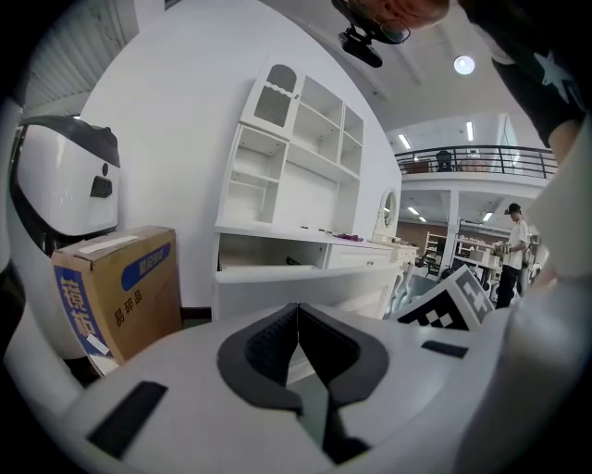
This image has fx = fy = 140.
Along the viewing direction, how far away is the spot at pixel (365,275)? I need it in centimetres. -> 21.0 cm.
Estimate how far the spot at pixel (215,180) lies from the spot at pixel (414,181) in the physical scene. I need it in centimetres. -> 489.4 cm.
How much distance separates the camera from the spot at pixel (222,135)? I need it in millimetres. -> 691 mm.
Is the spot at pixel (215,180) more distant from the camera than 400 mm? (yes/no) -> Yes.
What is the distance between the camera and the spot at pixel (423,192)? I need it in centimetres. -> 324.2 cm.
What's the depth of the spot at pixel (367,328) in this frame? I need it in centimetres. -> 6.7 cm.
